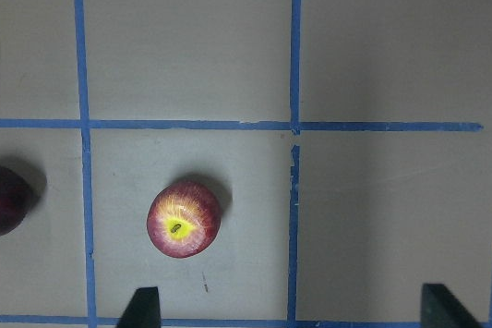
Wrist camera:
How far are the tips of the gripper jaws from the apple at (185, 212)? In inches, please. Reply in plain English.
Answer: That's about 11.6 inches.
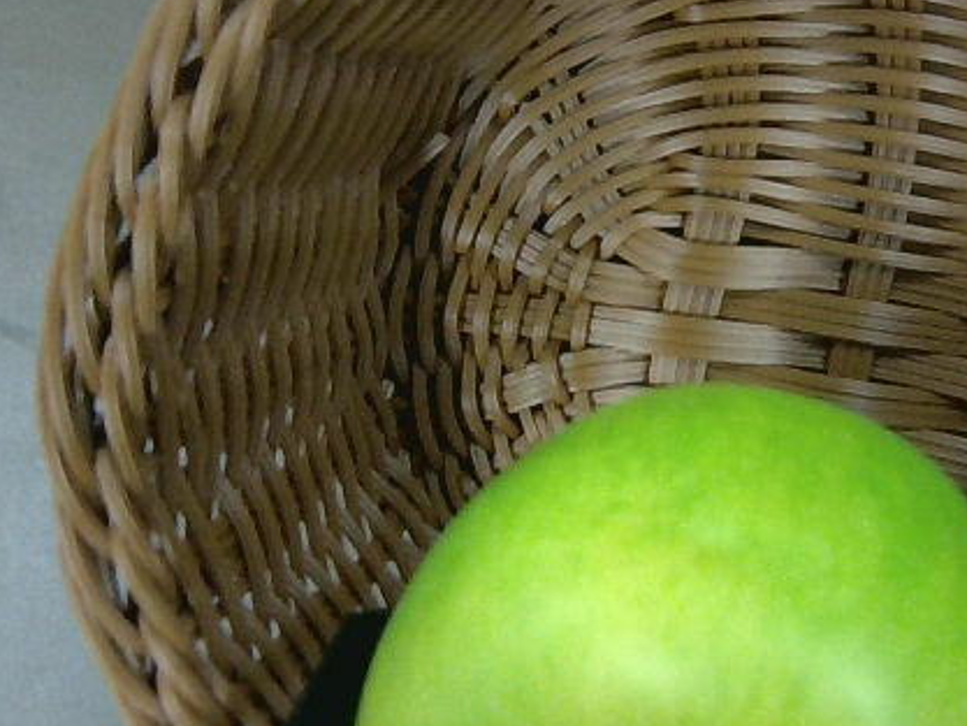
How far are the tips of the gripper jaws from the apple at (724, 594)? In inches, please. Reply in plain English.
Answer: That's about 1.2 inches.
